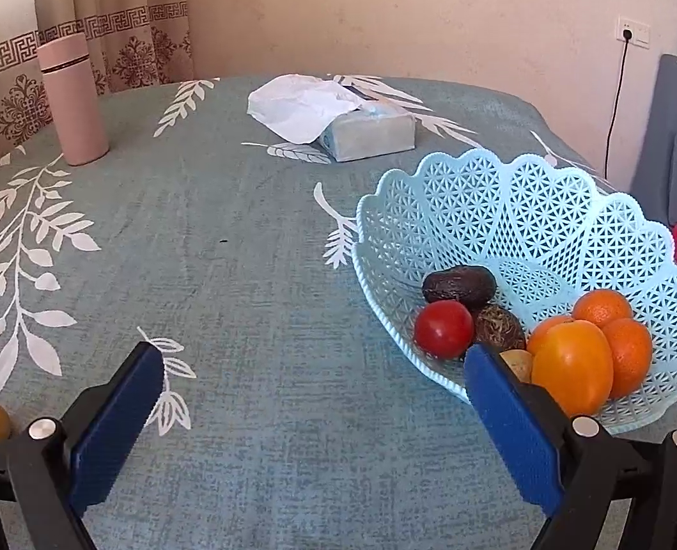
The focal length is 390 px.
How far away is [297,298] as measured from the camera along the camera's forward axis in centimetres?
23.9

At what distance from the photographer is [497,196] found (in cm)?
27.2

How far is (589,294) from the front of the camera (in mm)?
192

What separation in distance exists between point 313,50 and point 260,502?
121.0cm

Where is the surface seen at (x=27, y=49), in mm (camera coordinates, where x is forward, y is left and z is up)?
(419, 515, 365)

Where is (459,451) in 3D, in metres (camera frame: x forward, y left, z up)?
(0.163, -0.057, -0.082)

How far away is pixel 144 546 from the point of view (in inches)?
4.73

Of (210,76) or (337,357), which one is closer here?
(337,357)

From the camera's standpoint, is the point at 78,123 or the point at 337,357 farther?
the point at 78,123

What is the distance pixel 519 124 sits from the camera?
1.503 feet

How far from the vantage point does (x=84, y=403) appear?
75 mm

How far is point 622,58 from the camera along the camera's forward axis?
38.41 inches

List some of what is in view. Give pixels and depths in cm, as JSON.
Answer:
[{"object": "dark avocado", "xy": [459, 284], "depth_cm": 20.4}, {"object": "tomato", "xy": [444, 328], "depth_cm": 17.7}, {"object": "brown round fruit", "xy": [498, 328], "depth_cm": 18.9}, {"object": "basket", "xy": [539, 229], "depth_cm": 26.5}]

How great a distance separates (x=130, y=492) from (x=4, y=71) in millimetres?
676

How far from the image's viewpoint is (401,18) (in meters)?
0.992

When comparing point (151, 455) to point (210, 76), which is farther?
point (210, 76)

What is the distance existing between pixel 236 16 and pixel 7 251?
3.500ft

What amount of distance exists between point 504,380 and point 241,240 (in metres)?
0.228
